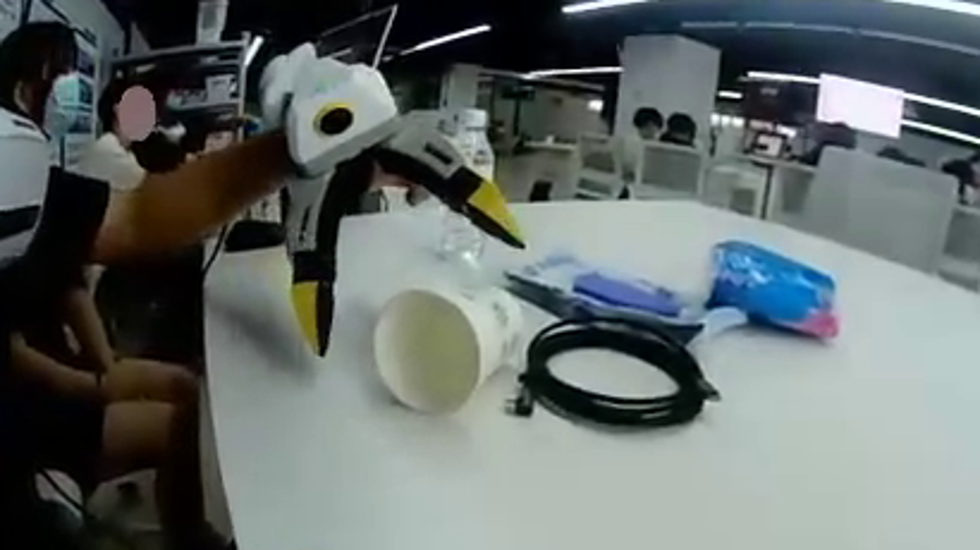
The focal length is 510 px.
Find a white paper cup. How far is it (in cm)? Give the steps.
Position in the image: (441, 338)
Endpoints: (448, 290), (448, 412)
Apparent span = 412 − 290 = 122 px
True span ≈ 6.9 cm
Depth = focal length × true span ÷ apparent span = 510 × 6.9 ÷ 122 = 28.8 cm
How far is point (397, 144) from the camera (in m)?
0.320
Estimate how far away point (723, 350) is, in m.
0.415
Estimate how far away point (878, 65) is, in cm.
357.3
